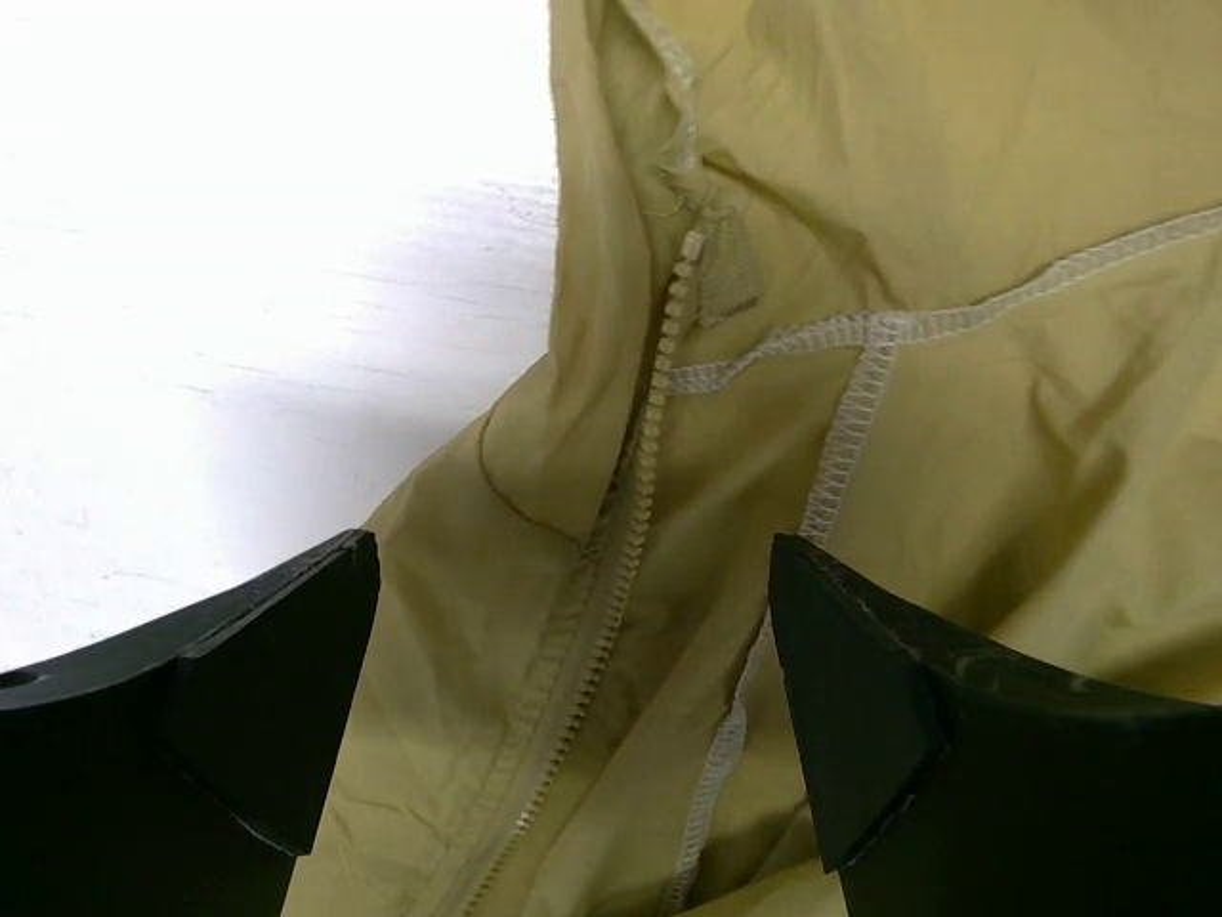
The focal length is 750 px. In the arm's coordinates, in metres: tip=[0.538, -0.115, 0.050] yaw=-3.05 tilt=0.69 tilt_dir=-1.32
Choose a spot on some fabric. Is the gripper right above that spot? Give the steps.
Fabric: pixel (940, 367)
Spot straight below the gripper: (583, 526)
Offset right in the image ≈ 0.073 m
Offset up in the image ≈ 0.036 m
Image right, in the arm's axes = (cos(yaw), sin(yaw)) = (cos(-3.05), sin(-3.05)) = (-0.996, -0.091)
Image up, in the arm's axes = (-sin(yaw), cos(yaw)) = (0.091, -0.996)
Move = offset right × image right + offset up × image up = 0.073 × (-0.996, -0.091) + 0.036 × (0.091, -0.996) = (-0.069, -0.042) m
Target = tip + move = (0.538, -0.115) + (-0.069, -0.042) = (0.469, -0.157) m
Length of the move = √((-0.069)² + (-0.042)²) = 0.081 m
Lined up (within 0.02 m)? 0.081 ≥ 0.02, so no
